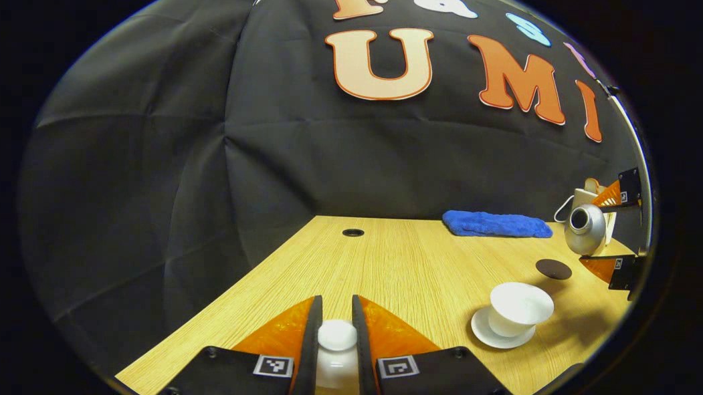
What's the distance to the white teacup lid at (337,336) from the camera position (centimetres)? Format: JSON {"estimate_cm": 9}
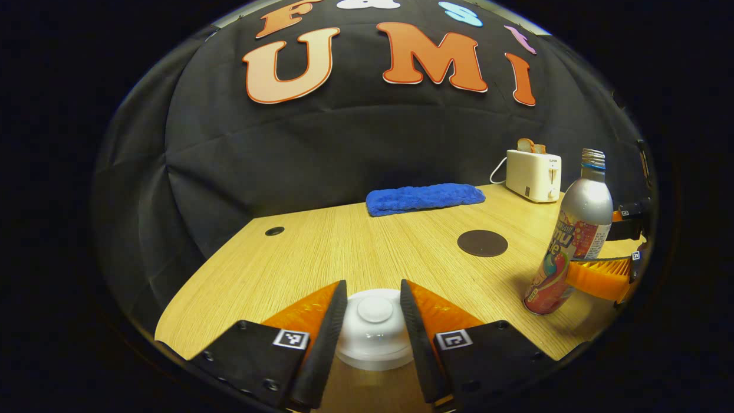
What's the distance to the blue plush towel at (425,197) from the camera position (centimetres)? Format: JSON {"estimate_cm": 47}
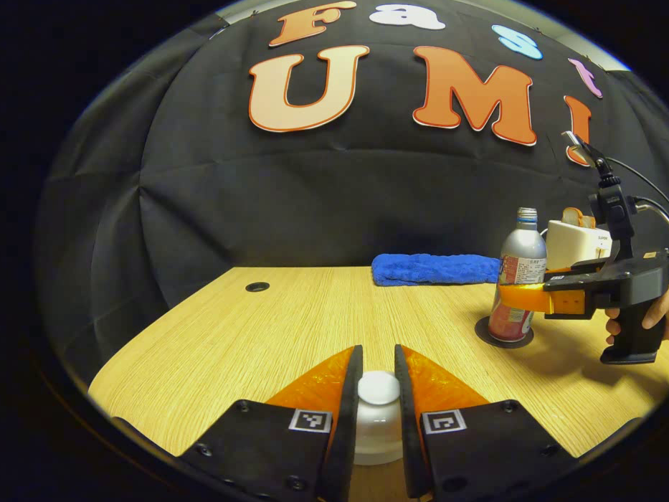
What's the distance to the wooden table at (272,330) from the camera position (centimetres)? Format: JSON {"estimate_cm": 32}
